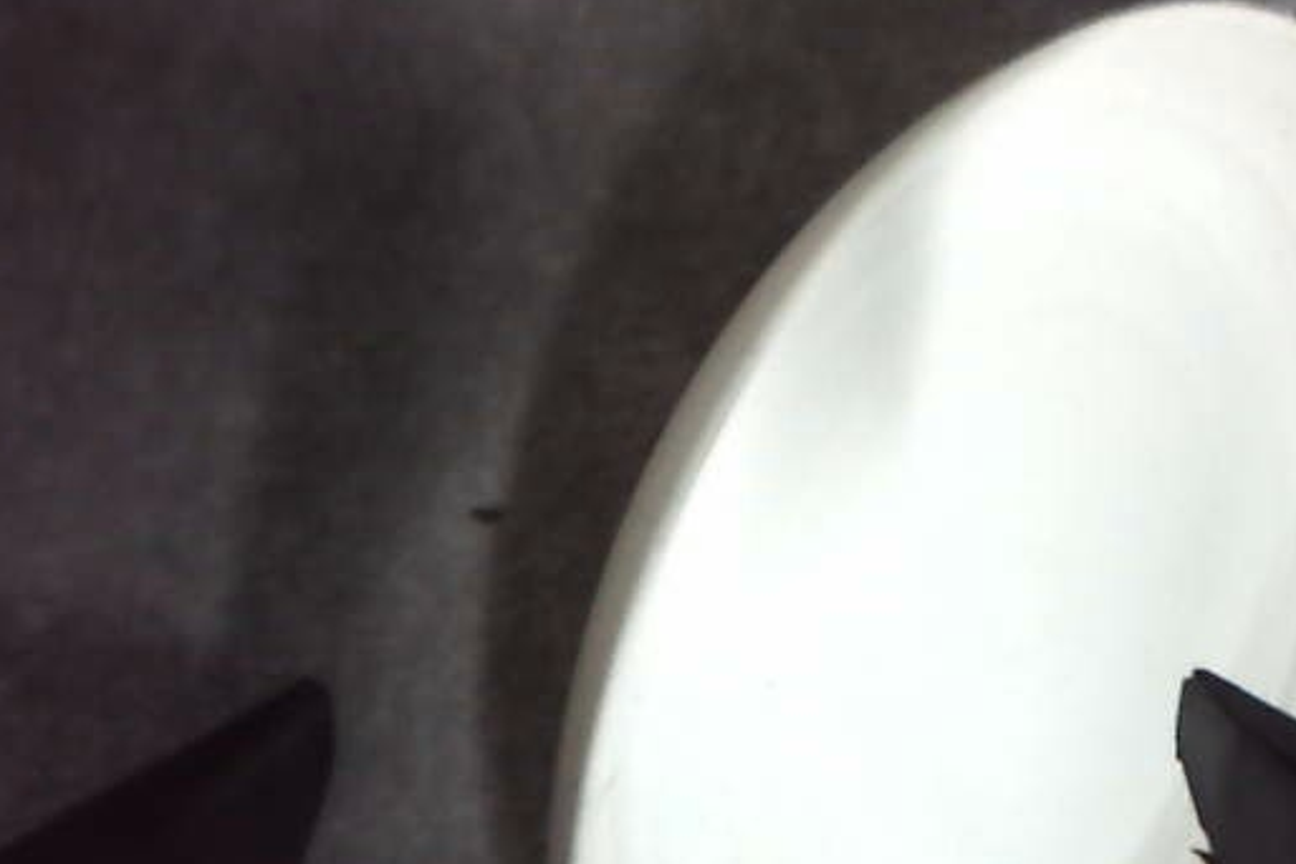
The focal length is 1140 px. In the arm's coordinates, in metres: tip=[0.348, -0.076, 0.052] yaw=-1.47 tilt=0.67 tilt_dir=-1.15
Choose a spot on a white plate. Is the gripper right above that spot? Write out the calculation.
White plate: at (1080, 418)
Going straight down, the gripper lands at: (643, 643)
Error right in the picture ≈ 0.084 m
Error up in the picture ≈ 0.021 m
Picture right, in the arm's axes = (cos(yaw), sin(yaw)) = (cos(-1.47), sin(-1.47)) = (0.101, -0.995)
Picture up, in the arm's axes = (-sin(yaw), cos(yaw)) = (0.995, 0.101)
Move = error right × picture right + error up × picture up = 0.084 × (0.101, -0.995) + 0.021 × (0.995, 0.101) = (0.029, -0.081) m
Target = tip + move = (0.348, -0.076) + (0.029, -0.081) = (0.377, -0.157) m
Distance to move = √(0.029² + (-0.081)²) = 0.086 m
Lined up (within 0.02 m)? 0.086 ≥ 0.02, so no
